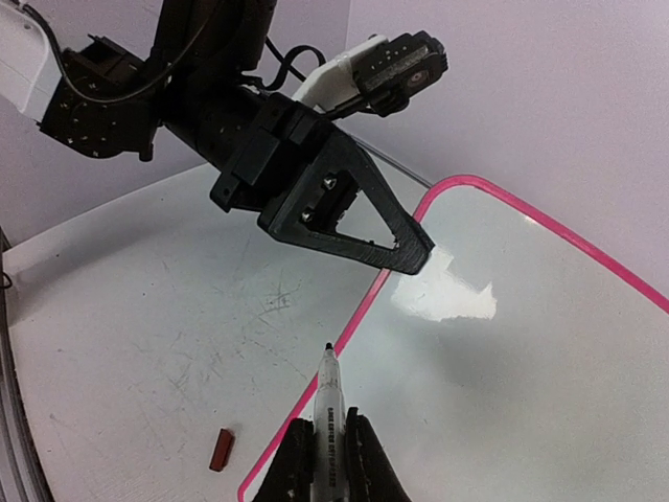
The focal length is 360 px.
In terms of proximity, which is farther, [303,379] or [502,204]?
[303,379]

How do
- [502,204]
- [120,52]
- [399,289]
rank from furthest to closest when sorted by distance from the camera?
[120,52] → [399,289] → [502,204]

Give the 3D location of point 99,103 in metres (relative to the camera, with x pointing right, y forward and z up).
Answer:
(-0.140, 0.180, 0.092)

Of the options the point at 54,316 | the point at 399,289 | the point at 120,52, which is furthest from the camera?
the point at 54,316

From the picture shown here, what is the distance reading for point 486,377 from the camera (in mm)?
167

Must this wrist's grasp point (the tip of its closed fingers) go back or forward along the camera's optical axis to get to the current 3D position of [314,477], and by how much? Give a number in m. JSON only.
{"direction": "back", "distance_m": 0.020}

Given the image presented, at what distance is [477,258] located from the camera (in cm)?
17.2

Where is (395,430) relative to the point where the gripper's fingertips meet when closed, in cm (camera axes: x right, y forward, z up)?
(3.8, 9.4, -5.1)

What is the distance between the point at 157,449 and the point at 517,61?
0.690 meters

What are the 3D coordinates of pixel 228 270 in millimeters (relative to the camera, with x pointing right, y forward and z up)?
(-129, 464, -24)

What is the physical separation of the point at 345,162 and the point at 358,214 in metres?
0.374

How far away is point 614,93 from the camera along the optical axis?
0.355 meters

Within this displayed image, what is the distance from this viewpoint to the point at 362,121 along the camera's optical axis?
0.778 metres

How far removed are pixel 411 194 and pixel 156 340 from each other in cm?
47.1

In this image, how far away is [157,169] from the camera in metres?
0.607

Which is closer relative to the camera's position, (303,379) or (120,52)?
(120,52)

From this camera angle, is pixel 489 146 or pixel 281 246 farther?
pixel 489 146

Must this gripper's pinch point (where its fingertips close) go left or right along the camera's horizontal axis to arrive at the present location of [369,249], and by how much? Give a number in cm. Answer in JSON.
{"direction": "right", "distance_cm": 2.0}

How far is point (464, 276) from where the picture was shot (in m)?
0.175

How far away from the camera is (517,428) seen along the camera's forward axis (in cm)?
15.6

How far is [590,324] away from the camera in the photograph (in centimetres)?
14.2

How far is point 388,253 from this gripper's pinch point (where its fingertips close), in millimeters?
109

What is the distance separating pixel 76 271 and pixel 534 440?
1.813ft

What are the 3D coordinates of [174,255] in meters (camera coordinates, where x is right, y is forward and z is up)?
(-0.213, 0.474, -0.005)

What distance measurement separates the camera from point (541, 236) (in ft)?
0.513

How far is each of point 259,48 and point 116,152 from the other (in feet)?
0.393

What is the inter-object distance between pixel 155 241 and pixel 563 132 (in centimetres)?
63.5
